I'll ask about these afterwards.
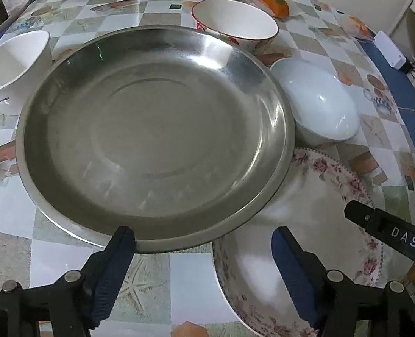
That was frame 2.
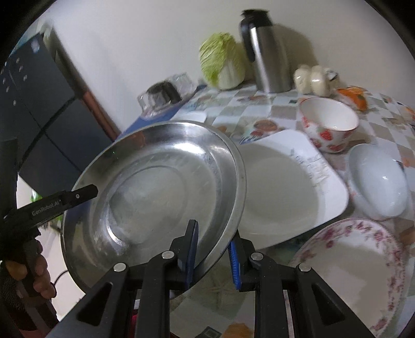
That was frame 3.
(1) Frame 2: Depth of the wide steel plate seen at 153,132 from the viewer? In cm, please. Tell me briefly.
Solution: 19.9 cm from the camera.
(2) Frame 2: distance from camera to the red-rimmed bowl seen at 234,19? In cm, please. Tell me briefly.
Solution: Estimated at 29.3 cm.
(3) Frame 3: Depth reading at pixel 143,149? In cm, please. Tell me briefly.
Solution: Maybe 21.6 cm.
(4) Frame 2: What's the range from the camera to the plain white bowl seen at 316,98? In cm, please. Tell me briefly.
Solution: Roughly 26.0 cm.
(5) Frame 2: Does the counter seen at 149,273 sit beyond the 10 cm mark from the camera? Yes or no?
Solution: Yes
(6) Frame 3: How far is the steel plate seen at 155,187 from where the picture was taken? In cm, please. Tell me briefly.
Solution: 17.9 cm, roughly.
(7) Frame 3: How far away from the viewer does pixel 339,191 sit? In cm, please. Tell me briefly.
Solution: Looks like 14.7 cm.
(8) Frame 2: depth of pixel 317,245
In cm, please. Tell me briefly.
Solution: 20.1 cm.
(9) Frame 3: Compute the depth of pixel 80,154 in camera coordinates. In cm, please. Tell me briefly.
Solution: About 103.2 cm from the camera.
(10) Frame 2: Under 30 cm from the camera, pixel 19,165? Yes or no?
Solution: Yes
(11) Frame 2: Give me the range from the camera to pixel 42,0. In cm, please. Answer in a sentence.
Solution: That's 34.5 cm.
